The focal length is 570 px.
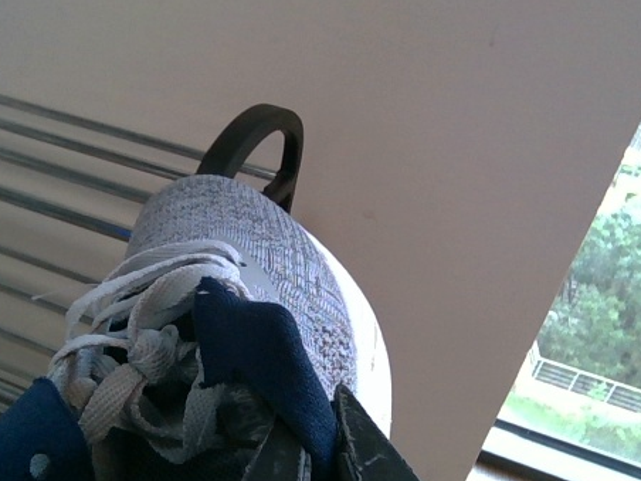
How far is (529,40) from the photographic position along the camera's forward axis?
44.6 centimetres

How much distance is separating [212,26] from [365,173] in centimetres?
17.7

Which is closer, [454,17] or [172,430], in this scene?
[172,430]

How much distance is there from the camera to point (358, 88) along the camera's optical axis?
47.2 cm

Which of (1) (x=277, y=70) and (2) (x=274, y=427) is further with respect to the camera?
(1) (x=277, y=70)

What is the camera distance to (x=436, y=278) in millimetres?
515

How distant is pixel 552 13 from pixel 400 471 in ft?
1.454

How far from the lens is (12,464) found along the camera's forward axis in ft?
0.307

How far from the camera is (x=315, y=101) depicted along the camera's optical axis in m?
0.478

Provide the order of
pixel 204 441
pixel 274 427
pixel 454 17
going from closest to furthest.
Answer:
pixel 274 427
pixel 204 441
pixel 454 17

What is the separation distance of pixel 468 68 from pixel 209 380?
1.360ft

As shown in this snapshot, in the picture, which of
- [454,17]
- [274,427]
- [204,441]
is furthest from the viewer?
[454,17]

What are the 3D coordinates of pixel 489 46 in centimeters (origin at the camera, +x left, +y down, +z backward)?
(-12.8, -14.8, -45.1)

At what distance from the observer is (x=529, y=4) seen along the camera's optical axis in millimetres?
438

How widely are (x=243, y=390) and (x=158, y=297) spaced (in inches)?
1.25

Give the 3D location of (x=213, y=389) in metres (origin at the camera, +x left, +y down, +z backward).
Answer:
(0.019, 0.027, -0.100)

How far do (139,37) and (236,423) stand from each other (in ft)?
1.506

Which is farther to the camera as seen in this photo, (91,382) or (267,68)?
(267,68)

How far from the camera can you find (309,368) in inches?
3.39

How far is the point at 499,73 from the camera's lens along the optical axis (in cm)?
45.7

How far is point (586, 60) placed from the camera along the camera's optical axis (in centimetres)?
44.5

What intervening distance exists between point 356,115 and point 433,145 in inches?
2.66

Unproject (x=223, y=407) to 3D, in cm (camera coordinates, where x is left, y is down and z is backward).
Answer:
(1.8, 3.0, -10.0)
